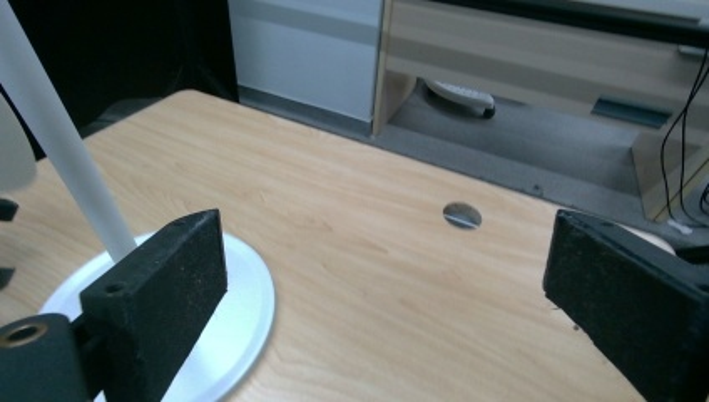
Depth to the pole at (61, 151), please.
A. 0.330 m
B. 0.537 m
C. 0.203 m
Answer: C.
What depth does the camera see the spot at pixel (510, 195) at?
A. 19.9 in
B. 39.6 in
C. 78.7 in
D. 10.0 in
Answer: A.
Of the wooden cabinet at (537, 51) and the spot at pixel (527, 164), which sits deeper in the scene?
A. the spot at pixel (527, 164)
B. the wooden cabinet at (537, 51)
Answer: A.
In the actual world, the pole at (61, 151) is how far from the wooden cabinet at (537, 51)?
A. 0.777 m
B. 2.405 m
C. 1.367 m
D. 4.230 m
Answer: C.
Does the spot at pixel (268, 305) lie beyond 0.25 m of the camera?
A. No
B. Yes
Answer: B.
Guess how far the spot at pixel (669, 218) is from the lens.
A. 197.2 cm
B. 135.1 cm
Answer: B.
